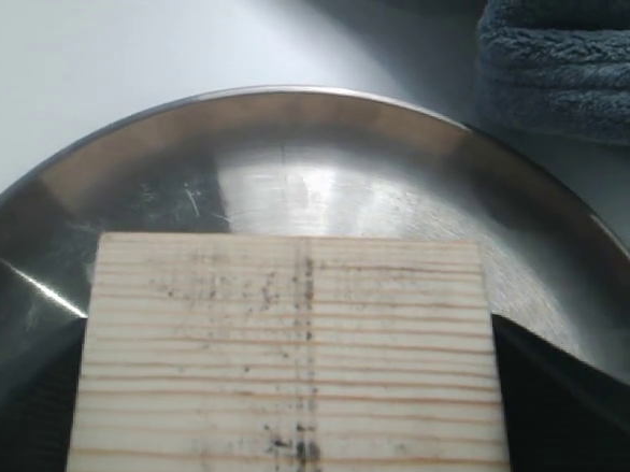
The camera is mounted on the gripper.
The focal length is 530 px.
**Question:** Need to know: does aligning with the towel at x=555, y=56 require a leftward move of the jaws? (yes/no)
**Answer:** No

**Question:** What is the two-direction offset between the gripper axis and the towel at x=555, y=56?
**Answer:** It's 8.3 cm right and 6.5 cm up in the gripper's frame.

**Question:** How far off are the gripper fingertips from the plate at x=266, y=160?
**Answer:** Around 10.1 cm, I'd say.

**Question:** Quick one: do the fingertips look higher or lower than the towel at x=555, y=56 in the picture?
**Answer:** In the picture, the fingertips appear lower than the towel at x=555, y=56.

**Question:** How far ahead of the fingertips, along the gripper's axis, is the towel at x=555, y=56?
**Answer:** Looks like 7.5 cm.

